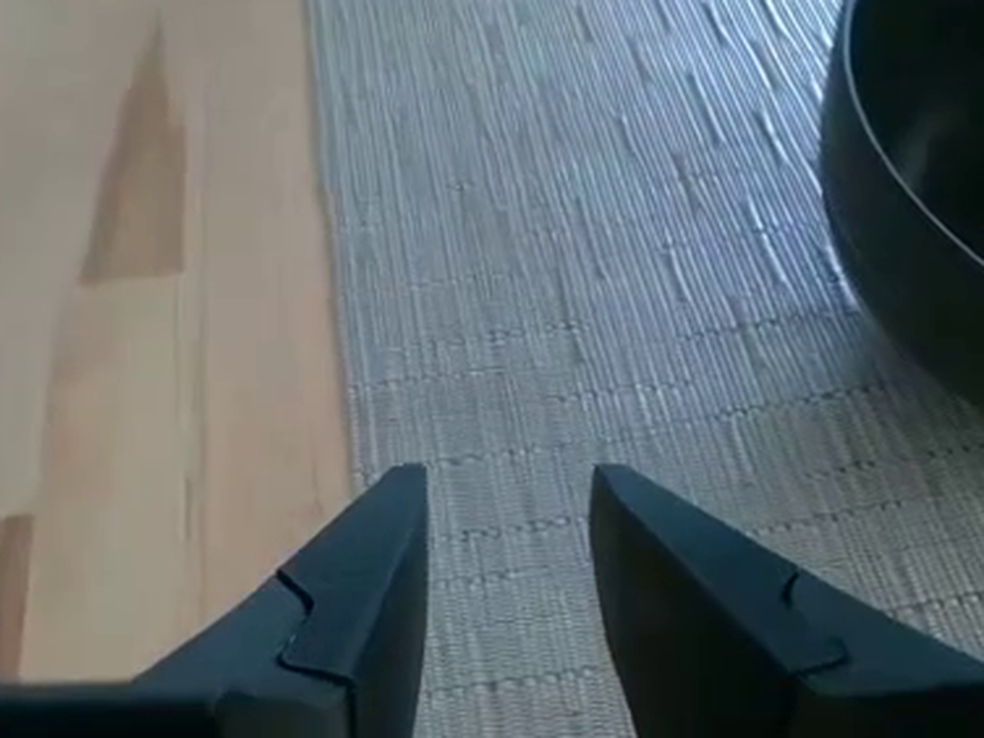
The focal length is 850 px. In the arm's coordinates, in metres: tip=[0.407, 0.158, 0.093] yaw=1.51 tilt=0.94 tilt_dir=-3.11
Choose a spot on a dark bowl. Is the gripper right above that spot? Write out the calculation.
Dark bowl: pixel (980, 24)
Going straight down, the gripper lands at: (540, 669)
Gap right in the picture ≈ 0.120 m
Gap up in the picture ≈ 0.144 m
Picture right, in the arm's axes = (cos(yaw), sin(yaw)) = (cos(1.51), sin(1.51)) = (0.061, 0.998)
Picture up, in the arm's axes = (-sin(yaw), cos(yaw)) = (-0.998, 0.061)
Move = gap right × picture right + gap up × picture up = 0.120 × (0.061, 0.998) + 0.144 × (-0.998, 0.061) = (-0.136, 0.129) m
Goal = tip + move = (0.407, 0.158) + (-0.136, 0.129) = (0.271, 0.287) m
Distance to move = √((-0.136)² + 0.129²) = 0.187 m
Lined up (within 0.02 m)? 0.187 ≥ 0.02, so no
